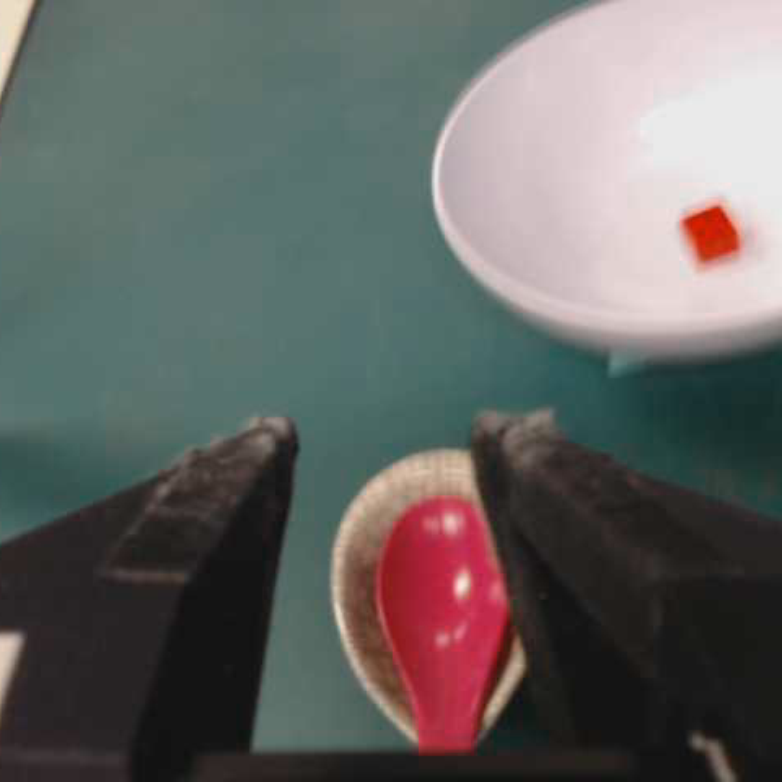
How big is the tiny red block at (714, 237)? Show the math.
Actual size ≈ 1.7 cm
Edges: (702, 211), (723, 257)
Size in pixels = sqrt((723 - 702)^2 + (257 - 211)^2) = 51 px
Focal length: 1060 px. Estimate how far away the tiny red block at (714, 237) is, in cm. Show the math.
Distance = focal length * actual size / size in pixels = 1060 * 1.7 / 51 = 35.3 cm
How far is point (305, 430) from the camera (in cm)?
37.8
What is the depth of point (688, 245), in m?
0.359
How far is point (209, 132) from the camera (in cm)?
50.9
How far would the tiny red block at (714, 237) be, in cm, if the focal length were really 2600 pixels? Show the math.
Distance = focal length * actual size / size in pixels = 2600 * 1.7 / 51 = 86.7 cm
